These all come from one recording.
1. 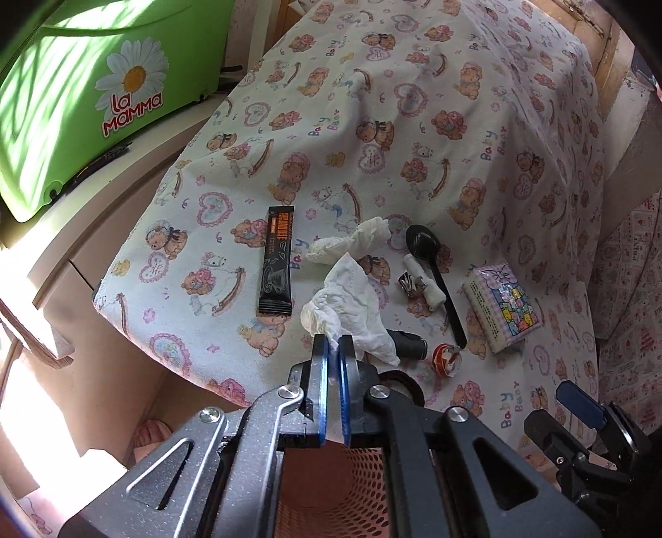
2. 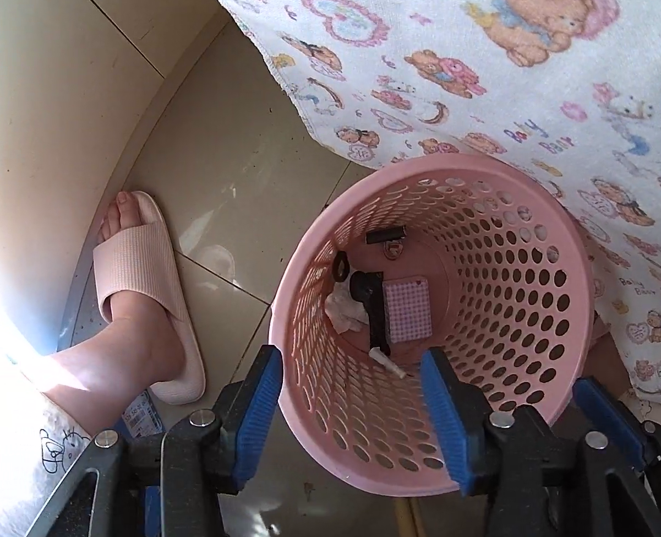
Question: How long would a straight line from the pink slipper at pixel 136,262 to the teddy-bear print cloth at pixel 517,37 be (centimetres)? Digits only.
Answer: 38.5

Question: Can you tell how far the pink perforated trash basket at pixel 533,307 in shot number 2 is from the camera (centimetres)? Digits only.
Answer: 26.8

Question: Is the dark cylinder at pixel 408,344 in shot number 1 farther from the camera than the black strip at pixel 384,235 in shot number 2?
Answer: no

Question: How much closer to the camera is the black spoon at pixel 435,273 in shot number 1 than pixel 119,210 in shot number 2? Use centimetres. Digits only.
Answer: 15.3

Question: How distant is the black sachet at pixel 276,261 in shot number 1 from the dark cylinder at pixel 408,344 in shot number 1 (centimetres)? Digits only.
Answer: 10.8

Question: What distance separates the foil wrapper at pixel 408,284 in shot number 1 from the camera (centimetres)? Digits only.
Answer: 19.3

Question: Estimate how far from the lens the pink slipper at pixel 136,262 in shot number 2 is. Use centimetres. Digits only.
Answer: 33.5

